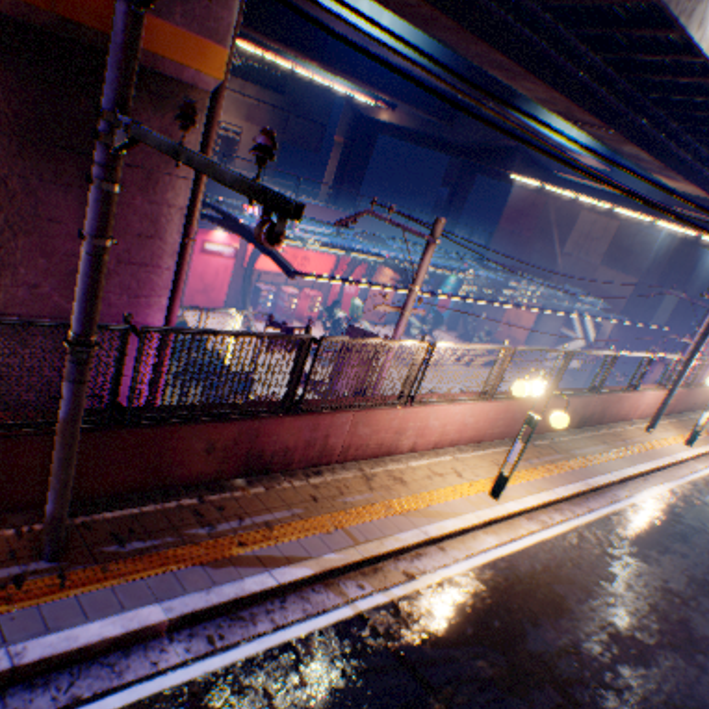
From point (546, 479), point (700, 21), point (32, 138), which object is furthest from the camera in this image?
point (700, 21)

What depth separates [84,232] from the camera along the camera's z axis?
4.81 metres

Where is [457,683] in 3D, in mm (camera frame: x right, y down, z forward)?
(1140, 3683, 6224)

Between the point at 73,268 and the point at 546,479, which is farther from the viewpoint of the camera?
the point at 546,479

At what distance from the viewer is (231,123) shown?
175 ft

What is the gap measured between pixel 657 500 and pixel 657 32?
11221 millimetres

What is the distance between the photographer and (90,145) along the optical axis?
6.85 m

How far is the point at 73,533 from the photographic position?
6214mm

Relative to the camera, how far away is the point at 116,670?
503 centimetres

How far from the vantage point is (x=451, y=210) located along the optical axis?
58.8m

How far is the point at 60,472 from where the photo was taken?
5413mm

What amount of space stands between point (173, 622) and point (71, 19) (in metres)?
6.05

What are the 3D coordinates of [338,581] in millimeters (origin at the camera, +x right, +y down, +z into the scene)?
(-207, 2892, 7178)

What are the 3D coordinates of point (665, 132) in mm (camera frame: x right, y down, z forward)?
(11590, -8076, 23662)

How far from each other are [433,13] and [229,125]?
42355 mm

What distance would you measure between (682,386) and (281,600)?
1811 cm

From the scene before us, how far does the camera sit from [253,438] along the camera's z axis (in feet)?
26.5

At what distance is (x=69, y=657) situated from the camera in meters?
4.91

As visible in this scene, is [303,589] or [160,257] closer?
[303,589]

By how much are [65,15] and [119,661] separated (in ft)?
20.4

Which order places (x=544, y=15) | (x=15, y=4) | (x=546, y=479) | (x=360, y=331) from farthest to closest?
1. (x=544, y=15)
2. (x=360, y=331)
3. (x=546, y=479)
4. (x=15, y=4)

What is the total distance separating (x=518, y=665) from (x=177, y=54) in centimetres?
810

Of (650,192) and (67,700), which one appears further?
(650,192)
